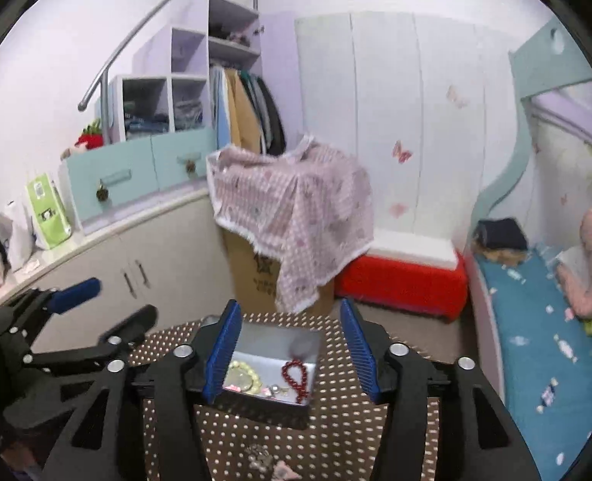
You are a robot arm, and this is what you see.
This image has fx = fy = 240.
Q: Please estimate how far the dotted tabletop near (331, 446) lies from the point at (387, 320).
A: ~122.9 centimeters
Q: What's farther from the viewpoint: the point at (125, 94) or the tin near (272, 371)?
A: the point at (125, 94)
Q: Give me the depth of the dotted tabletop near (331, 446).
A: ~17.0 centimeters
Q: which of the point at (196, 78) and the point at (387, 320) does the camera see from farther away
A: the point at (387, 320)
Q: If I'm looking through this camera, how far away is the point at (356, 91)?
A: ~122.2 centimeters
